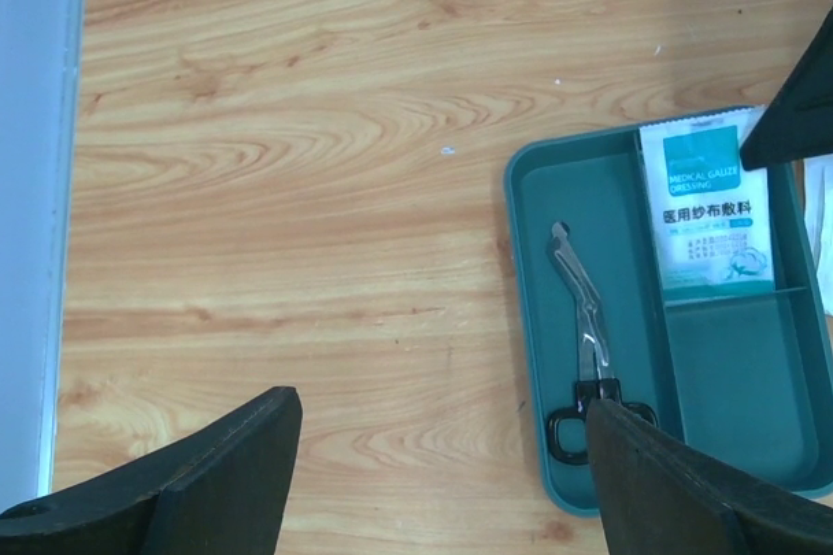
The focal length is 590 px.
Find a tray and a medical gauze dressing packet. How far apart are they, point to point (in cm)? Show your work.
Tray: at (737, 387), depth ≈ 33.3 cm
Medical gauze dressing packet: at (709, 198), depth ≈ 32.0 cm
Offset across the image ≈ 10.6 cm
Depth offset = 33.3 - 32.0 = 1.3 cm
Straight-line distance = √(offset across the image² + depth offset²) = √(10.6² + 1.3²) = 10.7 cm
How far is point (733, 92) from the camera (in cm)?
35.8
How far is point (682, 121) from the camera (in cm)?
30.8
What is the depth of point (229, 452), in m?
0.103
